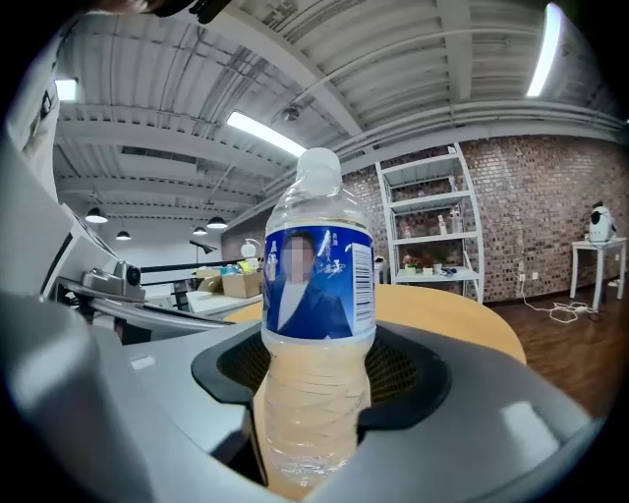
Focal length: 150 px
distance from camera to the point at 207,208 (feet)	16.1
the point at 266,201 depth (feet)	13.0
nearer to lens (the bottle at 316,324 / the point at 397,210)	bottle at 316,324
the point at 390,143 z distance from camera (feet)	6.7
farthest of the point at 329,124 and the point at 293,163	point at 293,163
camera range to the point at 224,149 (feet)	6.8
